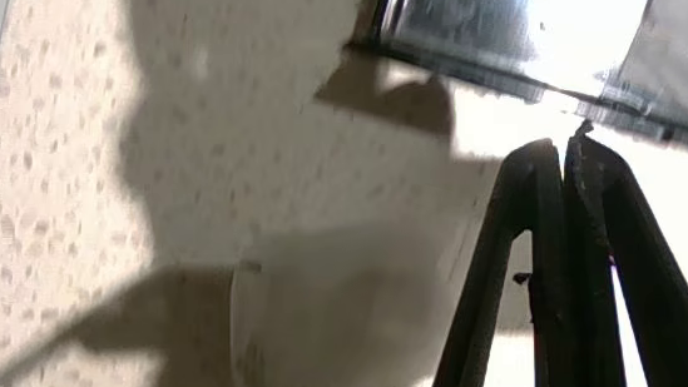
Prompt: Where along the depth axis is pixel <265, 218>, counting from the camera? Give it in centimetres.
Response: 25.5

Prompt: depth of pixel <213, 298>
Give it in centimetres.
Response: 26.0

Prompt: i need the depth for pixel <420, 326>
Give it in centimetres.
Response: 23.6

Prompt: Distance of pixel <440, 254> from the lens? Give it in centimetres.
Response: 24.7

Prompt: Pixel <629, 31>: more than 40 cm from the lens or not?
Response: Nope.

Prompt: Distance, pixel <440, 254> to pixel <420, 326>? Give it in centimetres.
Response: 2.4

